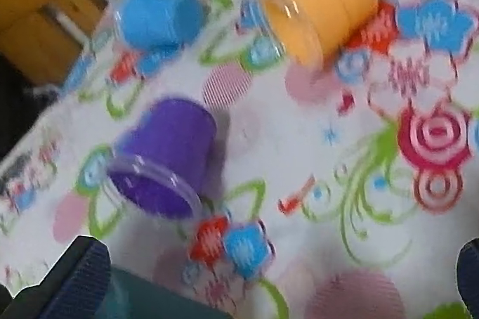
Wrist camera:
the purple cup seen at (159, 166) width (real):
66 mm.
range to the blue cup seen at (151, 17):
425 mm.
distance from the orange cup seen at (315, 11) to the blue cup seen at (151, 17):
206 mm.
